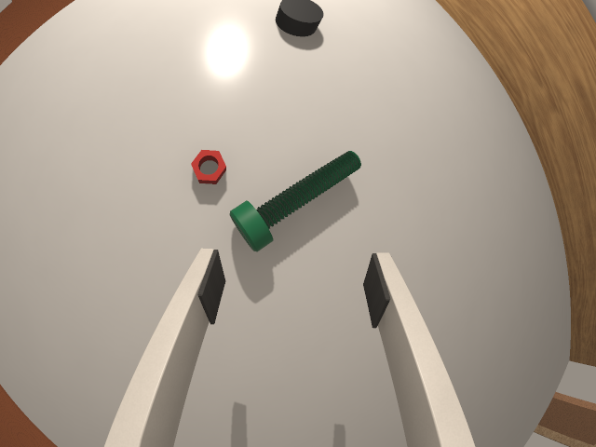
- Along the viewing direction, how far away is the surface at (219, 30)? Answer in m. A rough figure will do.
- The surface at (219, 30) sits about 0.21 meters away.
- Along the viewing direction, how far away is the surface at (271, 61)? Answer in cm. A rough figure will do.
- Looks like 23 centimeters.
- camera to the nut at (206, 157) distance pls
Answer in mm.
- The depth is 195 millimeters.
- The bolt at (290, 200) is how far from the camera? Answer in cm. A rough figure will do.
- I'd estimate 19 centimeters.
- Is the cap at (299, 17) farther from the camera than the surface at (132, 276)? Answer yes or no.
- yes
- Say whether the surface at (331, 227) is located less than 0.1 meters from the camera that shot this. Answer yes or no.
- no
